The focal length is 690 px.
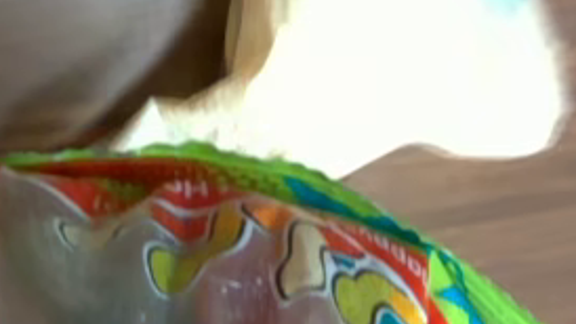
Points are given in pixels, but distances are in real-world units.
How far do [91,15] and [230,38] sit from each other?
53mm

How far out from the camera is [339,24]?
0.238 meters

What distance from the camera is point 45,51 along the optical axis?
24.3 cm

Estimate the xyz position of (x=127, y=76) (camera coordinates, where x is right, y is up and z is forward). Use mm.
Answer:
(-62, 33, 259)

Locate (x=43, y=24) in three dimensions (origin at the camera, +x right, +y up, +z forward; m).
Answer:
(-0.089, 0.051, 0.239)

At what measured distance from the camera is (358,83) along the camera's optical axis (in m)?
0.249

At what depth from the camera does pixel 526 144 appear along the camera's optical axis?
282 mm

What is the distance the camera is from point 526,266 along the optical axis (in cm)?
37.7

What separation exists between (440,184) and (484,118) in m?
0.073

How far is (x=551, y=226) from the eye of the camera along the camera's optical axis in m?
0.372

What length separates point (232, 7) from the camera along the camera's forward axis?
258 mm

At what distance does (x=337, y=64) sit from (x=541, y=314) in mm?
225

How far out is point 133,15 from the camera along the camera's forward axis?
9.91 inches

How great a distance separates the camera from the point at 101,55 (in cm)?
25.2

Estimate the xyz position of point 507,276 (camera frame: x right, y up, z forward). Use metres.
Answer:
(0.111, -0.059, 0.374)
